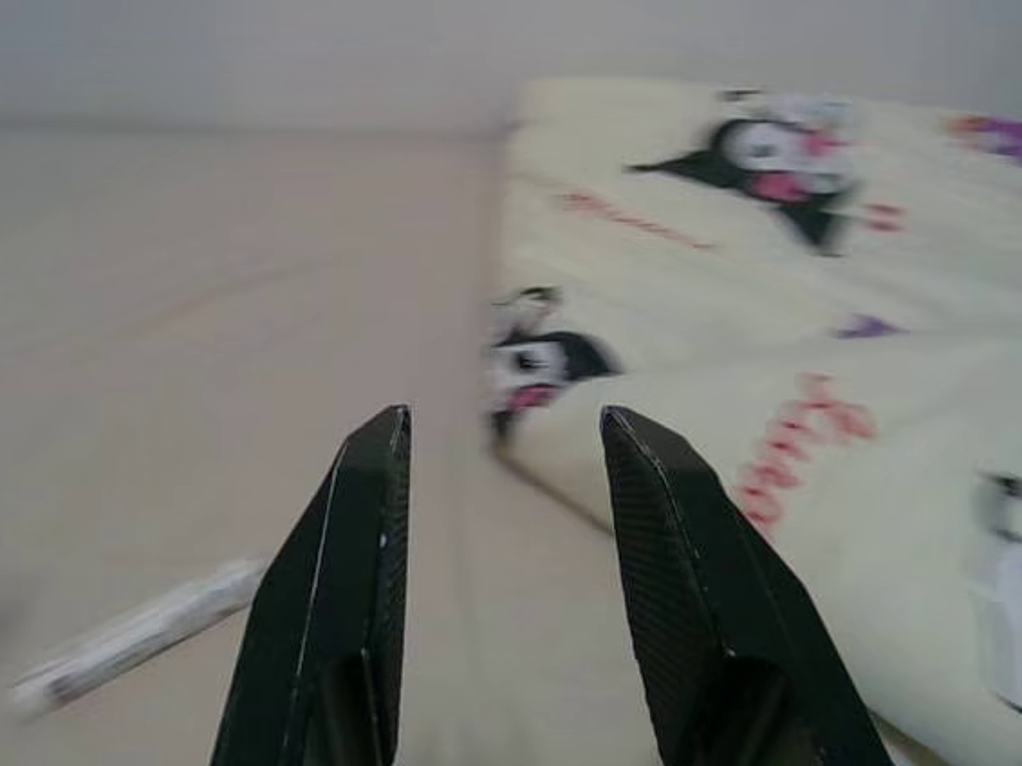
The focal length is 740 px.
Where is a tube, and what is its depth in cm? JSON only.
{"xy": [143, 635], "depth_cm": 41.8}
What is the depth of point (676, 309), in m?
0.567
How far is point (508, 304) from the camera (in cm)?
58.9
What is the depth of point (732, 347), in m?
0.532
